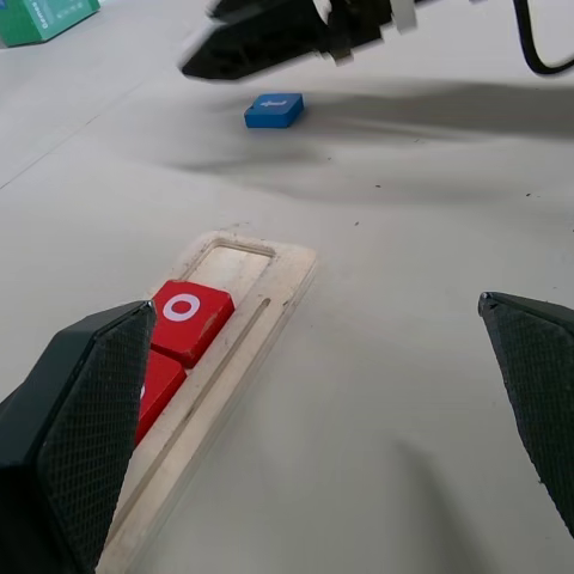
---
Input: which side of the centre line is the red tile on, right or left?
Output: Left.
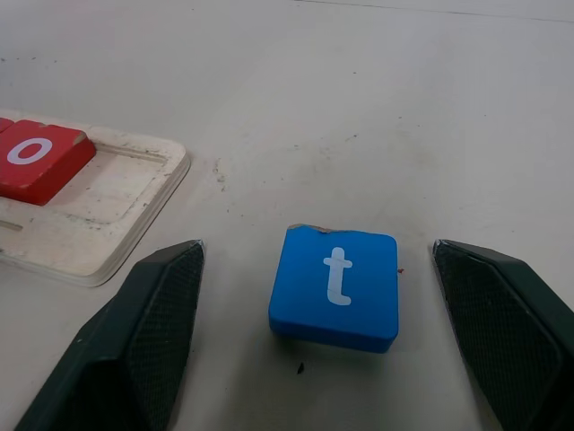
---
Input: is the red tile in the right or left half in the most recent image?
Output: Left.
